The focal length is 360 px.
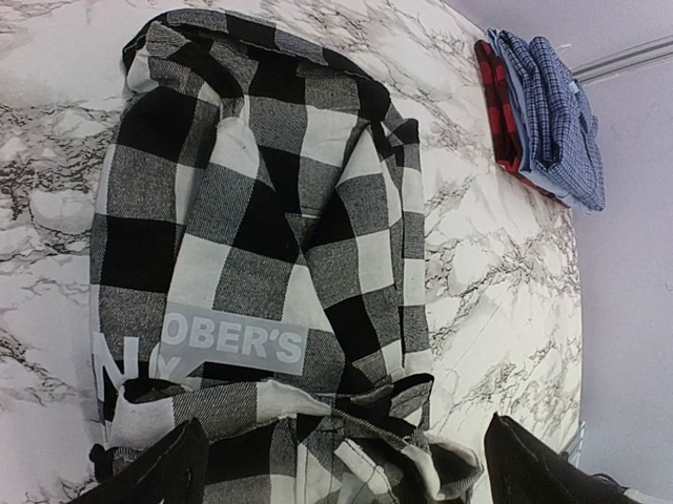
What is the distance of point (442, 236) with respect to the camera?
1.024 ft

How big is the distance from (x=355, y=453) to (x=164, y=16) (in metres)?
0.264

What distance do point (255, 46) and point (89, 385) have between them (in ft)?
0.738

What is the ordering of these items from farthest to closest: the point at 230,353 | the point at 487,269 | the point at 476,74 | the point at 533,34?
the point at 533,34
the point at 476,74
the point at 487,269
the point at 230,353

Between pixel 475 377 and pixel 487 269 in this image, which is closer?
pixel 475 377

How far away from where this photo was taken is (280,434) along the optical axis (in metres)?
0.161

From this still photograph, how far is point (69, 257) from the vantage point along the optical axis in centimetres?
14.3

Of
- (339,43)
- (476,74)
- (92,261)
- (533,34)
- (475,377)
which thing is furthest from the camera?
(533,34)

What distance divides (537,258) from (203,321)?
437 mm

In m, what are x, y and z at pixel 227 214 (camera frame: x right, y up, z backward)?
(-0.056, 0.022, -0.166)

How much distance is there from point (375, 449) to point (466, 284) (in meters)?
0.215

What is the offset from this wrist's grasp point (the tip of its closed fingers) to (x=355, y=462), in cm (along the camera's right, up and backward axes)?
(0.5, -4.0, -5.2)

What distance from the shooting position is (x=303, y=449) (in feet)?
0.531

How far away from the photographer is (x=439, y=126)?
0.331 m

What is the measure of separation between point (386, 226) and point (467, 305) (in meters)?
0.140

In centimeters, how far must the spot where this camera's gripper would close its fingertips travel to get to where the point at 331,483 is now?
9.7

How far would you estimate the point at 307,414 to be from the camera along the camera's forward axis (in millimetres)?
165

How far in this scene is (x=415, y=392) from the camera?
0.208 m

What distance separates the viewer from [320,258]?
20.9 cm

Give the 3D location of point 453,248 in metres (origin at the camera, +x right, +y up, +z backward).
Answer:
(0.103, 0.010, -0.320)

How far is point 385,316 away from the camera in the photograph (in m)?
0.240

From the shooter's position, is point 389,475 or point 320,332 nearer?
point 389,475

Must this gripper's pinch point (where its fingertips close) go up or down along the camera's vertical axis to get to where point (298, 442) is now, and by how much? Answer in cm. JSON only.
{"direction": "down", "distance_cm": 4.0}

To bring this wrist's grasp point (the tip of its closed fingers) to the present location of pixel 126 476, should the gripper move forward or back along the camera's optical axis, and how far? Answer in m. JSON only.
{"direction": "back", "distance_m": 0.034}

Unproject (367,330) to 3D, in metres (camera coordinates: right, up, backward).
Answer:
(0.016, -0.047, -0.231)

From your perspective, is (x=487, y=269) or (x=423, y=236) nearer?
(x=423, y=236)

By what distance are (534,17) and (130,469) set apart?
67.8 centimetres
